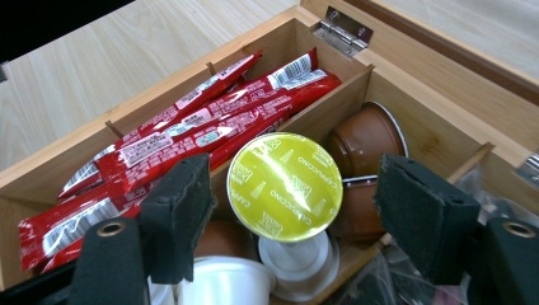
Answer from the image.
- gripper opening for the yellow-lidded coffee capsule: 0.052 m
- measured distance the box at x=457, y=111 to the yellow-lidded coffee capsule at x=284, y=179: 0.091 m
